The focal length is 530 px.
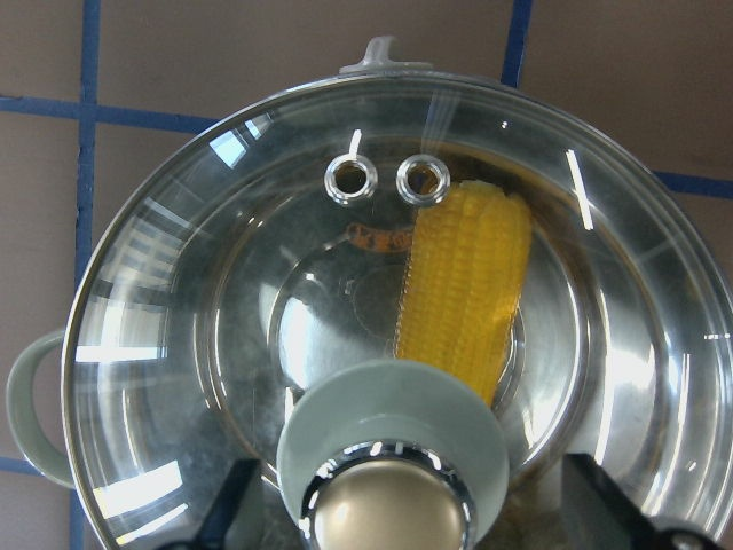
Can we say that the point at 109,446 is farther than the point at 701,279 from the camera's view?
Yes

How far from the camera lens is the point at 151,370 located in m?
0.217

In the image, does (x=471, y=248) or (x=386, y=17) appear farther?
(x=386, y=17)

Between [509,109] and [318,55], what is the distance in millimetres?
157

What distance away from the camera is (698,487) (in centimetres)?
19.4

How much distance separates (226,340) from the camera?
0.835 feet

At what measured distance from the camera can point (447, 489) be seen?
13.5 cm

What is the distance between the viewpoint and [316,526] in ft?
0.445

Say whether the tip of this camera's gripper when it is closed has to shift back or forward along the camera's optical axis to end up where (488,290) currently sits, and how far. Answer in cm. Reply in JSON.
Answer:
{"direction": "forward", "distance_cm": 5.9}

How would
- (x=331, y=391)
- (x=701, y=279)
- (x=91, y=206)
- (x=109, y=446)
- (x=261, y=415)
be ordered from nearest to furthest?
(x=331, y=391)
(x=701, y=279)
(x=109, y=446)
(x=261, y=415)
(x=91, y=206)

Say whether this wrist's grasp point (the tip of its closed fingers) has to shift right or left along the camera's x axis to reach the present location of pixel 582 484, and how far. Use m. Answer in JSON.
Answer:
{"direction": "right", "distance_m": 0.041}

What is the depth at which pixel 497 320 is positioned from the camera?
0.223m

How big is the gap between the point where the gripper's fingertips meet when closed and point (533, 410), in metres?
0.127

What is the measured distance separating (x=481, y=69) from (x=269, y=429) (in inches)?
8.80

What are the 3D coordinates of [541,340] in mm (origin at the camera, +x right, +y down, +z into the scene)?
(83, 35, 264)

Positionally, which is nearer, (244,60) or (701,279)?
(701,279)

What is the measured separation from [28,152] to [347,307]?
219 millimetres

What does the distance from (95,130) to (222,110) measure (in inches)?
3.10

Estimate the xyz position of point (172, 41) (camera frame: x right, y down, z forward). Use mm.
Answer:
(-115, -131, 302)

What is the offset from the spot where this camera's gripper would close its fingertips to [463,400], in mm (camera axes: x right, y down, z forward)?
(15, -23, -6)

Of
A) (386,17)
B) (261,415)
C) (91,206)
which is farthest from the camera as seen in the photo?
(91,206)

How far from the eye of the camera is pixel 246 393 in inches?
10.37

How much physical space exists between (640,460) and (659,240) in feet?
0.298

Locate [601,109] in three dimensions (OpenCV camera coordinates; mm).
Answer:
(126, -90, 293)

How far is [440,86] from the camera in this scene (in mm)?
176

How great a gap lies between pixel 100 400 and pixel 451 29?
25.1cm

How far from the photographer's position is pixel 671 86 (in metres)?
0.288
